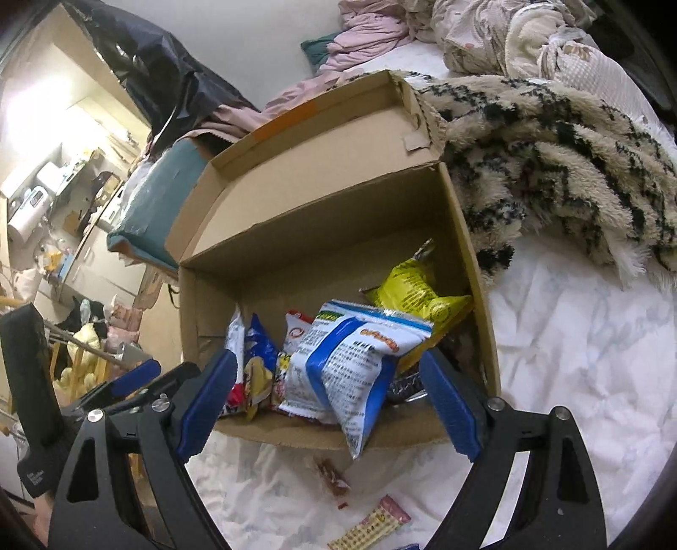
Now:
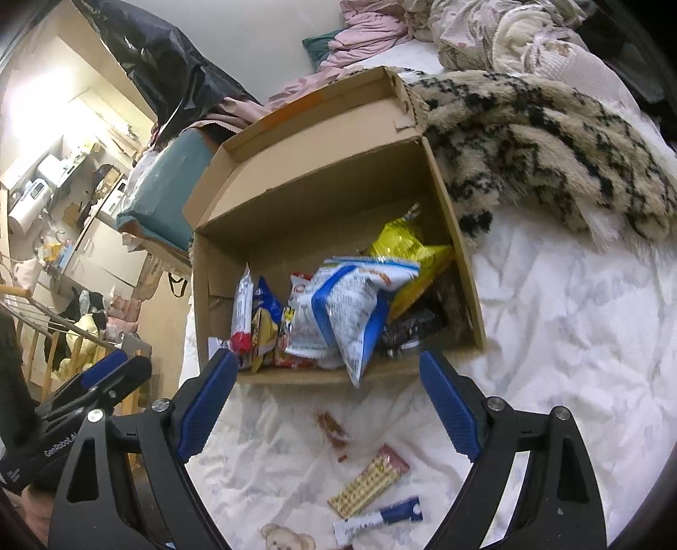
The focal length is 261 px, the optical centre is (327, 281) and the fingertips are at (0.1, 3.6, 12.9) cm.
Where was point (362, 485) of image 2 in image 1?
[362, 532]
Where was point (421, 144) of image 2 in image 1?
[437, 171]
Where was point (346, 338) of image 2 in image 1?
[344, 414]
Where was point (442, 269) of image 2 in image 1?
[457, 321]
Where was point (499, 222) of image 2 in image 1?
[519, 255]
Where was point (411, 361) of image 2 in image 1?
[416, 419]
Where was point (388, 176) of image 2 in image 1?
[397, 206]
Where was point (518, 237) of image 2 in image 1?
[539, 273]
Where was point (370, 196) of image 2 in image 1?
[377, 226]
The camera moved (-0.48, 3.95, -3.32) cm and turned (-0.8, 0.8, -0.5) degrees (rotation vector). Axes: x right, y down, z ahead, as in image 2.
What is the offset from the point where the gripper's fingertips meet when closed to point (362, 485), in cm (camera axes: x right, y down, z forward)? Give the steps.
In image 1: (362, 532)
Lens distortion: too large to triangulate
Estimated depth ~ 19.8 cm
Right of the camera ~ 3.4 cm
Down from the camera ~ 20.1 cm
Offset = (right, down, depth) - fingertips = (3.4, 20.1, 19.8) - (0.1, 3.6, 12.9) = (3.3, 16.5, 6.9) cm
Is that point where the fingertips would close? no
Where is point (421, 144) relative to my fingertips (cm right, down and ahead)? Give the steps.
In image 1: (437, 171)
Lens distortion: too large to triangulate
Estimated depth ~ 19.1 cm
Right of the camera ~ 8.0 cm
Down from the camera ~ -11.8 cm
Offset = (right, down, depth) - fingertips = (8.0, -11.8, 19.1) - (0.1, 3.6, 12.9) = (7.9, -15.4, 6.2) cm
Is that point where the fingertips would close? no
